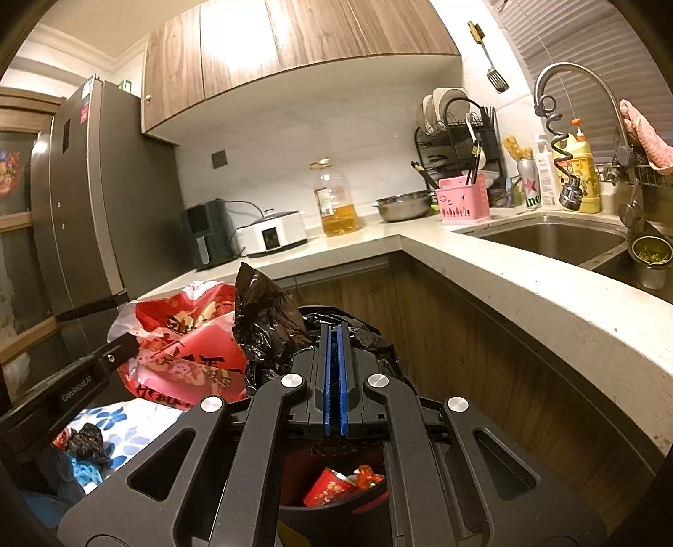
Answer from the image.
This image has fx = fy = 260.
The distance between the lens and pixel column 458, row 405 is 0.065 m.
Relative to the camera, pixel column 242, row 197 sits at a depth of 1.247 m.
In this photo, of pixel column 154, row 112 and pixel column 479, row 377, the one closer to the camera is pixel column 479, row 377.
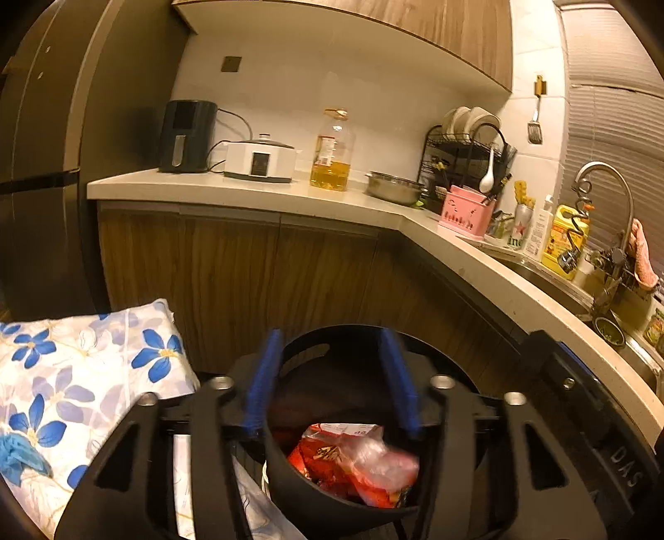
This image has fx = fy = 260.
The distance between the lens and pixel column 415, row 177 is 1.252 m.
Relative to the camera, pixel column 373, row 406 sits at a depth of 0.330 m.
In this photo, of pixel column 463, row 396 and pixel column 166, row 94, the one closer to the camera is pixel column 463, row 396.
